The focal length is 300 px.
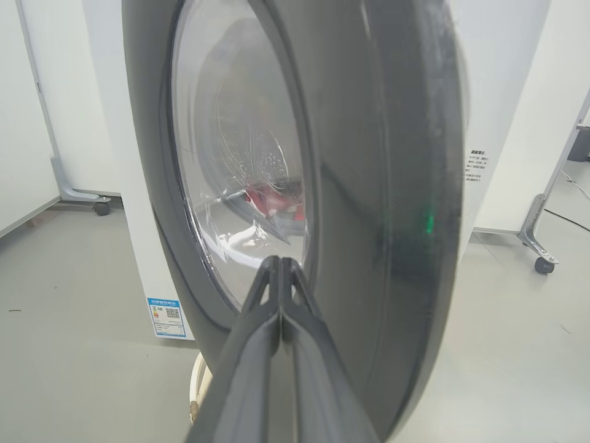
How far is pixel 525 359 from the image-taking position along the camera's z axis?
663 mm

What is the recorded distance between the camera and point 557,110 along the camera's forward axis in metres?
0.93

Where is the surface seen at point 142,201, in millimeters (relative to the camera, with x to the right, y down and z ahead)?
(-235, -31, 457)

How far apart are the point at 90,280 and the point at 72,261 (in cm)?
12.8

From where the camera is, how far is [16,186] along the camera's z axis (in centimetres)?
88.2

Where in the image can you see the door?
[383, 154]

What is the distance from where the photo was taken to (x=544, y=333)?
740 mm

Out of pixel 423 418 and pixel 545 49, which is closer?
pixel 423 418

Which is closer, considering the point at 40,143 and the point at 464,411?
the point at 464,411

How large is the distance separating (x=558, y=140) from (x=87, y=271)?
148.0 centimetres

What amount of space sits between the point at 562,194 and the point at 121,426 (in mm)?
2234

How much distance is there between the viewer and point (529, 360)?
2.168 feet

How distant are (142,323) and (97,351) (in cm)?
10.2

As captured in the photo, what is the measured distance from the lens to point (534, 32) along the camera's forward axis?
1.195ft

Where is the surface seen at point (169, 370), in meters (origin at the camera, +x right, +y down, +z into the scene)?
(-0.245, 0.293, 0.563)

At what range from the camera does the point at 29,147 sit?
0.91m

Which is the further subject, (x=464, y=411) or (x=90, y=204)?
(x=90, y=204)

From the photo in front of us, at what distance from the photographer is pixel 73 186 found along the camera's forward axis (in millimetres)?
1080
